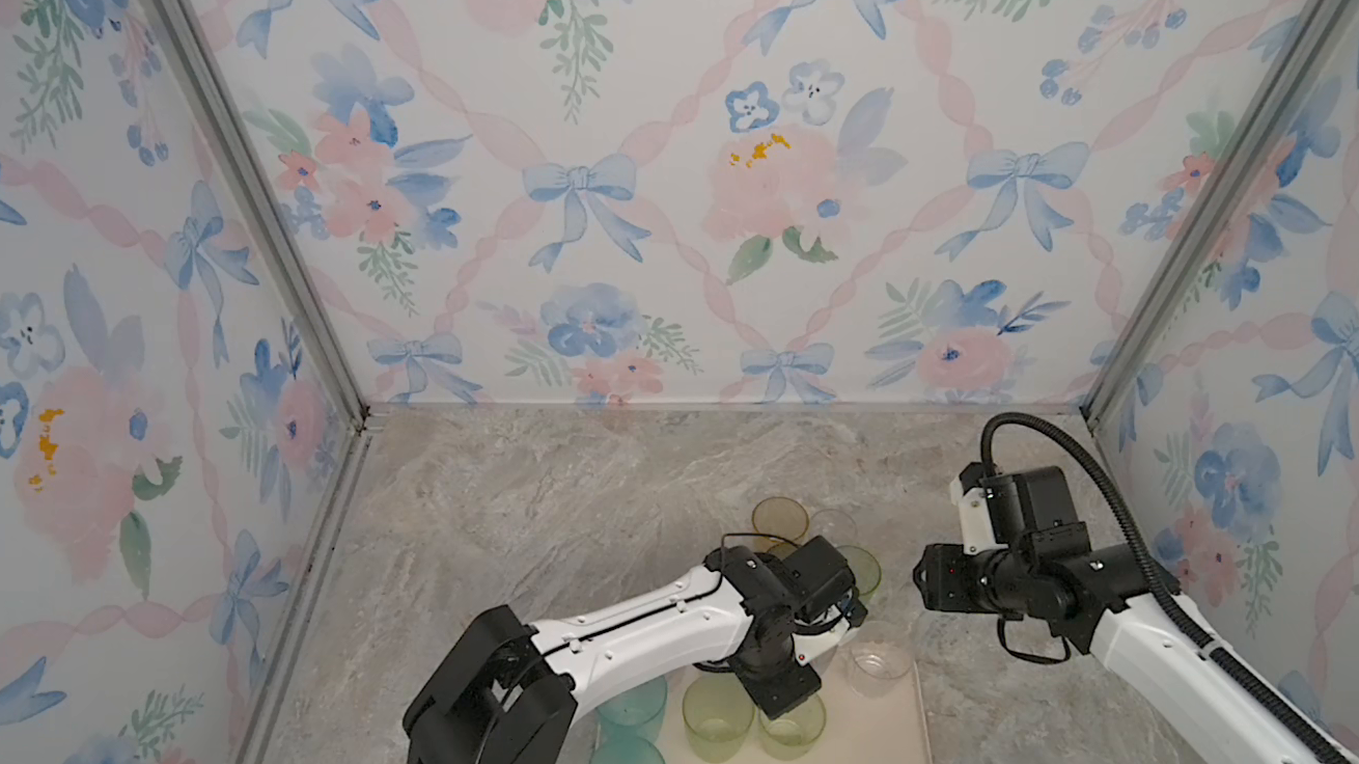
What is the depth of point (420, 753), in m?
0.52
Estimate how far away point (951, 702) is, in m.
0.94
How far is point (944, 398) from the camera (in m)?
1.29
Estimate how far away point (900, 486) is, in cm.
115.6
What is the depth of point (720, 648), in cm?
60.0
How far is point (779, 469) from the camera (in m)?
1.18
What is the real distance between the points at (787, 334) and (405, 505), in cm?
62.6
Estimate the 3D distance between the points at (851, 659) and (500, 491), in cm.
56.0
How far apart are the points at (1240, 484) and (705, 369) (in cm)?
73.7
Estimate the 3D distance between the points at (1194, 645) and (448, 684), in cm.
49.8
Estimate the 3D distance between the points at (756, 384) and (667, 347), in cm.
16.3
